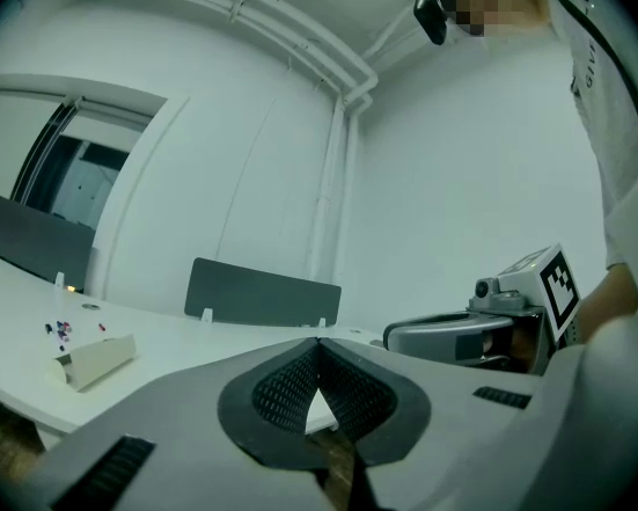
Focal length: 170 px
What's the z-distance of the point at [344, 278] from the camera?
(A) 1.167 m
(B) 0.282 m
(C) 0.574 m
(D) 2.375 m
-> (A)
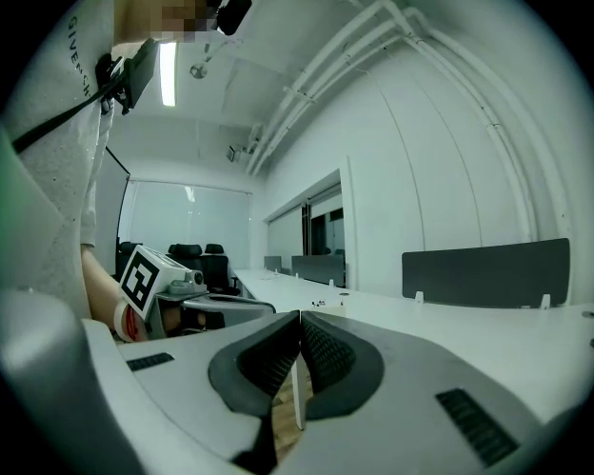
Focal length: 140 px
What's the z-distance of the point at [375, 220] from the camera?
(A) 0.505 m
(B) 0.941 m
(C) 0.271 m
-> (B)
